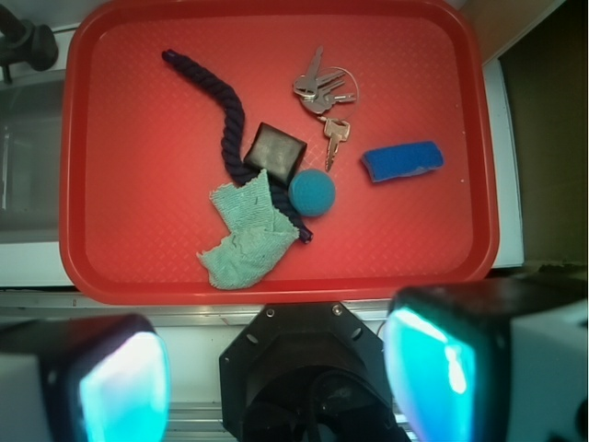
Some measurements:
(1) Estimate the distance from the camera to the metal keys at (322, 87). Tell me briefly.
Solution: 29.4 centimeters, roughly.
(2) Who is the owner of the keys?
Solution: The photo does not show who owns the keys.
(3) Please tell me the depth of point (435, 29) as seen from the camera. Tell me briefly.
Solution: The camera is 30.5 centimeters from point (435, 29).
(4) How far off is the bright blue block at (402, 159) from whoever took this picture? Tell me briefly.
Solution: The depth is 27.6 centimeters.
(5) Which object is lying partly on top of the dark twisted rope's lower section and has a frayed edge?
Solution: The pale green cloth
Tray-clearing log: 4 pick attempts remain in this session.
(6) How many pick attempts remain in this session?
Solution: 4 pick attempts
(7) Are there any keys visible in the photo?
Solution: Yes, there are.
